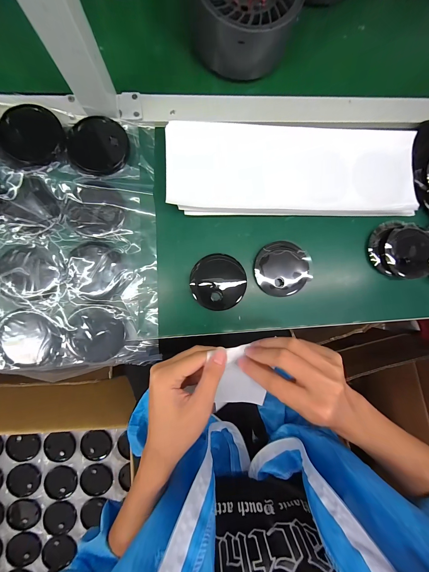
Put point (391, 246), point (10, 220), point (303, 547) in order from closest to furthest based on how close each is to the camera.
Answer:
1. point (303, 547)
2. point (10, 220)
3. point (391, 246)

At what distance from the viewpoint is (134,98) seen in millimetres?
326

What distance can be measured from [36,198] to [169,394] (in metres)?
0.297

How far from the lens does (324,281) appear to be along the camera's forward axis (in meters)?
0.360

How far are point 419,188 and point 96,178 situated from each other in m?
0.462

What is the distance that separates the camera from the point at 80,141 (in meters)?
0.299

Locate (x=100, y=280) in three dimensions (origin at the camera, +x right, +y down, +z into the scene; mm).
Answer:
(-149, -7, 305)

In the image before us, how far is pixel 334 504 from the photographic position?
231 mm

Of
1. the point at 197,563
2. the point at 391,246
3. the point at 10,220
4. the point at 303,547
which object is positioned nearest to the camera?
the point at 197,563

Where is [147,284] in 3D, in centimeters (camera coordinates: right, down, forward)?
(-9.1, -0.2, 31.8)

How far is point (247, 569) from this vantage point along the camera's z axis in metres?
0.225

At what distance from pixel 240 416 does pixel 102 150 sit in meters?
0.477

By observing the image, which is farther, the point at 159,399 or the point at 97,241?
the point at 97,241

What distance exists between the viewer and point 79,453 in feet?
1.937

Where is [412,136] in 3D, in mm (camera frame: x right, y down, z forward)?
(291, -221, 344)

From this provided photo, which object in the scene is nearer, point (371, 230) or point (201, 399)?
point (201, 399)

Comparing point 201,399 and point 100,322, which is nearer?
point 201,399

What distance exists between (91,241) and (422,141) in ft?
1.589

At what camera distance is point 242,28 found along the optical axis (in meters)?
0.283

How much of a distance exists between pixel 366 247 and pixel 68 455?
2.627 ft

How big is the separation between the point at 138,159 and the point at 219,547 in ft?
1.559

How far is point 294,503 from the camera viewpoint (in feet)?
0.973

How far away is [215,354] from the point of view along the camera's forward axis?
26.3 cm
